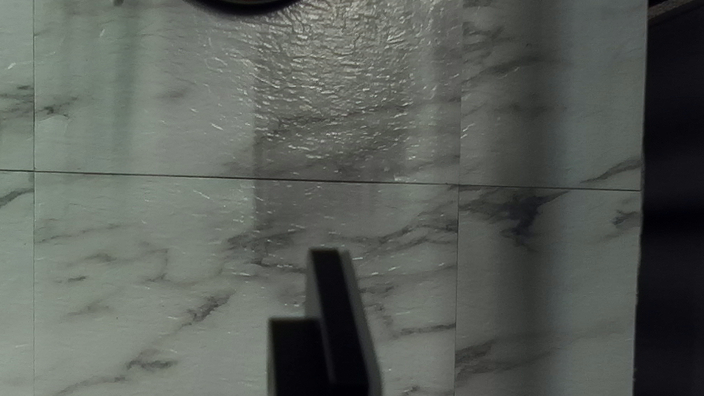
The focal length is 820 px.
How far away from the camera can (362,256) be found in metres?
0.610

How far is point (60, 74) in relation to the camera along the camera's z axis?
542mm

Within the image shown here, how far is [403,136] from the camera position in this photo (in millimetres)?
627

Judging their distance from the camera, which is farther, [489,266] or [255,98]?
[489,266]

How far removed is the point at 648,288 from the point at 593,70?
0.271 metres

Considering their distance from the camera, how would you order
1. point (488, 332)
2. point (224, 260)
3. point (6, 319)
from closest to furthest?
1. point (6, 319)
2. point (224, 260)
3. point (488, 332)

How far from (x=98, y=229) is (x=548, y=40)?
37.1cm

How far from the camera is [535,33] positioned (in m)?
0.670

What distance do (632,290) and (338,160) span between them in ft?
0.872

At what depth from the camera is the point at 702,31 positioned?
0.798m

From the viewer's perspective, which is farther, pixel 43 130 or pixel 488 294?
pixel 488 294

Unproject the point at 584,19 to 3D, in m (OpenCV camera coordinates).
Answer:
(0.175, -0.135, 0.685)

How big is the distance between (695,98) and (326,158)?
381 millimetres

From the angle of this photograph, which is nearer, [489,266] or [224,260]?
[224,260]

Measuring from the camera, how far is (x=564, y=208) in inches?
26.44

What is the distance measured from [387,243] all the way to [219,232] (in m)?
0.127

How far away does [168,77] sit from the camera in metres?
0.568

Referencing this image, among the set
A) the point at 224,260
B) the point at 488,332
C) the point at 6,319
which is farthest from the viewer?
the point at 488,332

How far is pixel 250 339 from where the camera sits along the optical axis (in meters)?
0.576

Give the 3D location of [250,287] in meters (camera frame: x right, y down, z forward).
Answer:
(-0.072, 0.064, 0.579)

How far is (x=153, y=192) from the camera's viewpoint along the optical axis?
21.99 inches

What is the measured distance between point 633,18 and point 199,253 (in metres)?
0.391

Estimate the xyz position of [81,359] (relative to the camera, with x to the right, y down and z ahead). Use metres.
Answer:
(-0.184, 0.110, 0.534)
